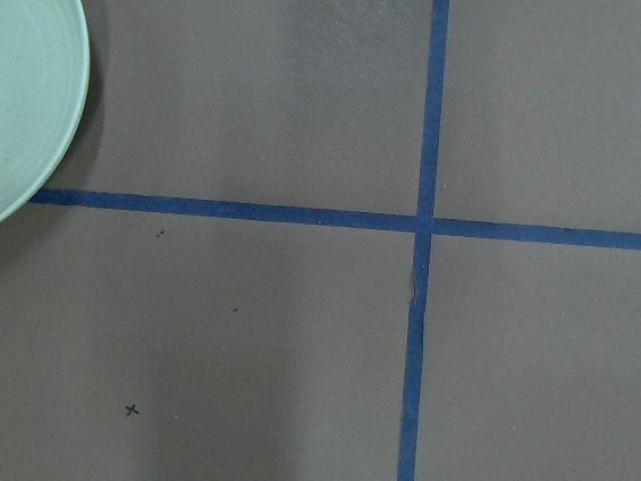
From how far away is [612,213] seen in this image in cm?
31.9

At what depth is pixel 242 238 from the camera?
320 millimetres

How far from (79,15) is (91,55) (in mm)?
29

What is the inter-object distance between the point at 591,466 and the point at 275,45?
1.050 ft

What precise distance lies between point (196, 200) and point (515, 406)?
230mm

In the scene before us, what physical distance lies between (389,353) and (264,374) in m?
0.076

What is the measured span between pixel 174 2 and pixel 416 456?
315 millimetres

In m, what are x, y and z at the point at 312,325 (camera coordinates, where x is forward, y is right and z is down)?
(0.318, -0.005, 0.051)

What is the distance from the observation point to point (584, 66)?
0.322 m

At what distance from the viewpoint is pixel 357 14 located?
32.5 cm

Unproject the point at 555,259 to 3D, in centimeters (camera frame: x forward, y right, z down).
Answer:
(31.8, 14.3, 1.1)

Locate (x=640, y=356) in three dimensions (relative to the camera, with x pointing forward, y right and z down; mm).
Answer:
(315, 194, 70)

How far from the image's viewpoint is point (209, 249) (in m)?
0.320

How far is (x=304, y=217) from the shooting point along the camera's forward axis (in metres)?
0.320

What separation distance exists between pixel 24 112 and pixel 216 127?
0.114 meters

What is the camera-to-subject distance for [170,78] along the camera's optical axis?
0.325 m

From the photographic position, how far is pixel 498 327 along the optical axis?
317 mm

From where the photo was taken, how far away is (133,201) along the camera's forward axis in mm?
322
